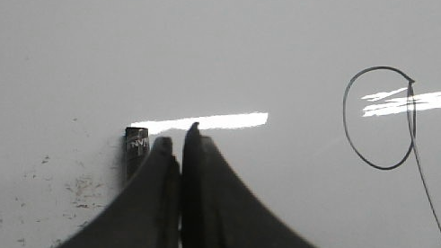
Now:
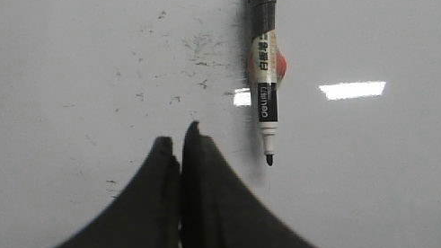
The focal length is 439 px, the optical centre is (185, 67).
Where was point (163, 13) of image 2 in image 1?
[47, 158]
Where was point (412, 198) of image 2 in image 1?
out of view
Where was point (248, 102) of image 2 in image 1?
hidden
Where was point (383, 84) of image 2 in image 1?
hidden
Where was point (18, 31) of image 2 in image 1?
out of view
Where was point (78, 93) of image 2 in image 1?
out of view
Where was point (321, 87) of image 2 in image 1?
hidden
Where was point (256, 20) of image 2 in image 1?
[131, 170]
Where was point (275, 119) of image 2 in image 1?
out of view
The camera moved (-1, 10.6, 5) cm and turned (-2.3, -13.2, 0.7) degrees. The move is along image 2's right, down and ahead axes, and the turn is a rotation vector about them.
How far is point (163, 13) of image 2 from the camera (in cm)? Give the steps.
Match in image 1: (47, 158)
Lens distortion: small
Without the rotation = (47, 158) rotated by (2.3, 13.2, -0.7) degrees = (154, 137)
Shift in y = 137 − 13 = 124 px
Pixels from centre = 137 − 67 = 70 px
Depth = (focal length × move down − pixels from centre × move ahead) / shift = (439 × 10.6 − 70 × 5) / 124 = (4653.4 − 350) / 124 = 4303.4 / 124 = 34.7 cm
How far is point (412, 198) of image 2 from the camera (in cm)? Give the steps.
Match in image 1: out of view, so can't triangulate
Depth by eye ≈ 32.2 cm
